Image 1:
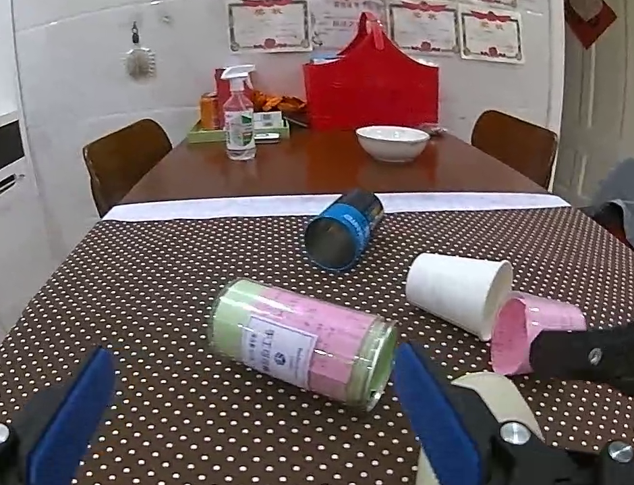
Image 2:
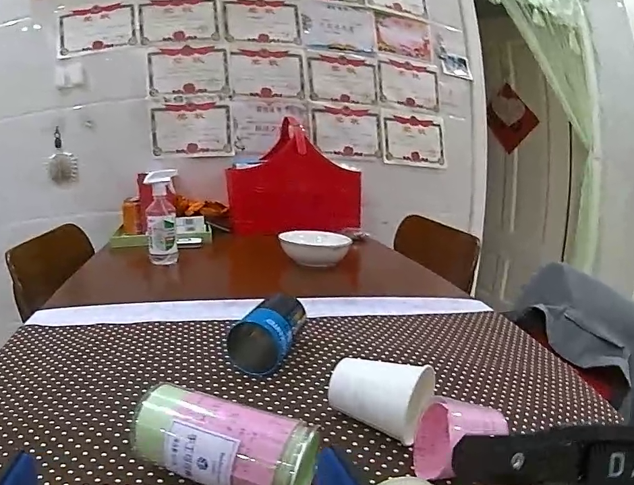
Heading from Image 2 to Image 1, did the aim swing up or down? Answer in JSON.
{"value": "down"}
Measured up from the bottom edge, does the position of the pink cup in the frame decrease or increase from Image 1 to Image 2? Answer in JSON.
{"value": "decrease"}
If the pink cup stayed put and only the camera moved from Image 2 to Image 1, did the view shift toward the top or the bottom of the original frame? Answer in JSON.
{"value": "the bottom"}
